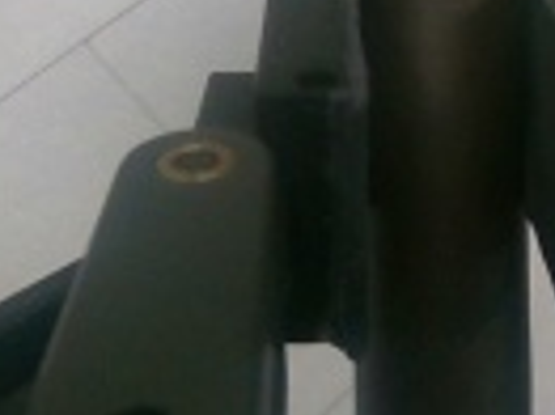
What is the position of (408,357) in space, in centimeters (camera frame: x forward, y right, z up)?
(10.0, 1.4, -1.6)

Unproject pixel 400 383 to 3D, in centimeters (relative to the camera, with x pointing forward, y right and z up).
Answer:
(10.1, 1.4, -1.9)

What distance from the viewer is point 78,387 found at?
0.060 metres

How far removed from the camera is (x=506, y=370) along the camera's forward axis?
0.102 m

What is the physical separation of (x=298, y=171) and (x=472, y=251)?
25 millimetres

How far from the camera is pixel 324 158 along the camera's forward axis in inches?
3.26

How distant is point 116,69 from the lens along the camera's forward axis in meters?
0.203

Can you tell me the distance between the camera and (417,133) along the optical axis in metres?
0.097

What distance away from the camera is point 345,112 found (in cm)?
8.1

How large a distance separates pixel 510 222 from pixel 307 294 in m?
0.027

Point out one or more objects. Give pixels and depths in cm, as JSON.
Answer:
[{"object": "dark handle", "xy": [442, 91], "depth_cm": 9.5}]

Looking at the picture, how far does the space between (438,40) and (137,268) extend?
4.3 centimetres

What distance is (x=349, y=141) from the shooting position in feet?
0.270

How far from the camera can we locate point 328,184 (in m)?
0.083
